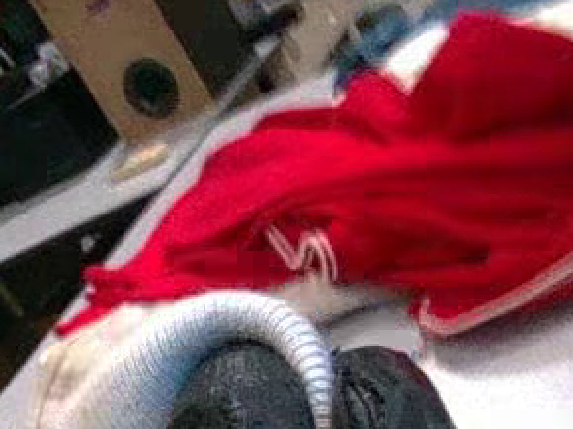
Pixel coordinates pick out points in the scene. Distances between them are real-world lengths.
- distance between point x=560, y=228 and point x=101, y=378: 42cm
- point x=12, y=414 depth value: 71cm
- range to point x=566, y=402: 38cm
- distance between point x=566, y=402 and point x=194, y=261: 37cm
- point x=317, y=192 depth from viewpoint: 55cm
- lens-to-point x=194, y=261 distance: 68cm
